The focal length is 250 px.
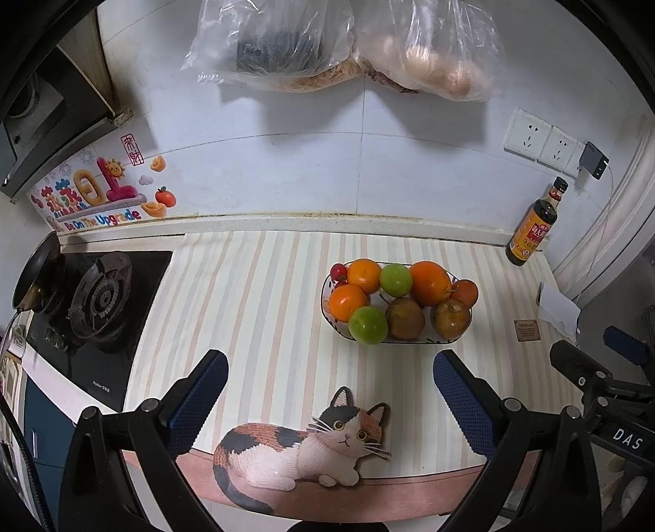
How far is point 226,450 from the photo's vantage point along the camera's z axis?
0.967 feet

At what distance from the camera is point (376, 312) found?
1.137ft

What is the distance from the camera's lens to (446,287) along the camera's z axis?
371mm

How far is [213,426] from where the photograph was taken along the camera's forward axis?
31.5 cm

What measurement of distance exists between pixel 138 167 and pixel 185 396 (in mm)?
557

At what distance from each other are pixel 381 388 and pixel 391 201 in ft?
1.123

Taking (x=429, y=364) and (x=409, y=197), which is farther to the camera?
(x=409, y=197)

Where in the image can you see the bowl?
(327, 286)

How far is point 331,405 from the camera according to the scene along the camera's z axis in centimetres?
34.1

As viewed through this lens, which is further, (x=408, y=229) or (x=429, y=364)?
(x=408, y=229)

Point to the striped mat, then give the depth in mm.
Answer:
[263, 311], 431 mm

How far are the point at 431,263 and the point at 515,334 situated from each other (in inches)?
9.45

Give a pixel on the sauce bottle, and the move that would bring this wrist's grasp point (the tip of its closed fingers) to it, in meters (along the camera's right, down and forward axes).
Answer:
(531,227), offset (0.426, -0.142, 0.261)

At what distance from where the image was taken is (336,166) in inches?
16.04

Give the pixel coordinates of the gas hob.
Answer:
[100,295]

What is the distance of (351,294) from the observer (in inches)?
14.97

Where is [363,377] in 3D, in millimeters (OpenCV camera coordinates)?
(54, 154, 364)

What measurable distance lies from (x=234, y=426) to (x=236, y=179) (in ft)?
1.436

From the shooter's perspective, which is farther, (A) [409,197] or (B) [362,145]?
(A) [409,197]

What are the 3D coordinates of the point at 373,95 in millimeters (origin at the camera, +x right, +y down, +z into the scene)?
(64, -266, 290)

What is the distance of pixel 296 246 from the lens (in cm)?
51.2
